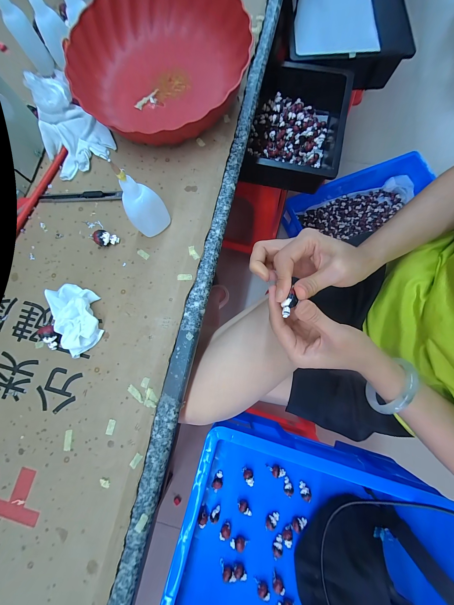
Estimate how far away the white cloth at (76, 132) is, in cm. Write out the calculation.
Edges: (30, 72), (83, 172)
Actual size ≈ 15.6 cm
Apparent size = √((83 − 30)² + (172 − 72)²) = 113 px
Focal length ≈ 210 px
Depth = focal length × actual size ÷ apparent size = 210 × 15.6 ÷ 113 = 29.0 cm
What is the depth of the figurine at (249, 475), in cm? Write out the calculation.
Edges: (247, 467), (249, 486)
Actual size ≈ 4.0 cm
Apparent size = √((249 − 247)² + (486 − 467)²) = 19 px
Depth = focal length × actual size ÷ apparent size = 210 × 4.0 ÷ 19 = 44.2 cm
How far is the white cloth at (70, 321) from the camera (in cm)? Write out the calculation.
Edges: (64, 284), (84, 353)
Actual size ≈ 8.6 cm
Apparent size = √((84 − 64)² + (353 − 284)²) = 72 px
Depth = focal length × actual size ÷ apparent size = 210 × 8.6 ÷ 72 = 25.1 cm
